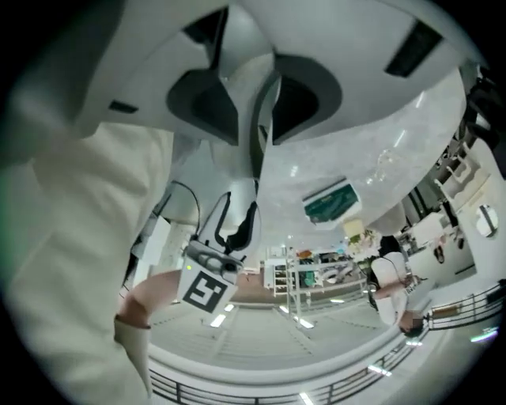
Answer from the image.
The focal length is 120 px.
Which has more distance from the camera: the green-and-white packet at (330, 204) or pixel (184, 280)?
the green-and-white packet at (330, 204)
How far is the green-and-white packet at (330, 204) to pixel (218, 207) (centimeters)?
30.5 centimeters
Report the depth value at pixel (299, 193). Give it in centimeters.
37.3 centimeters
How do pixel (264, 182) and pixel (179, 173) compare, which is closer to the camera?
pixel (264, 182)
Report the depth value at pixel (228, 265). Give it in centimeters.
19.5 centimeters
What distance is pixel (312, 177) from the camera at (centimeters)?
31.4 centimeters
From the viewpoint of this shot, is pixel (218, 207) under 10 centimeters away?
no
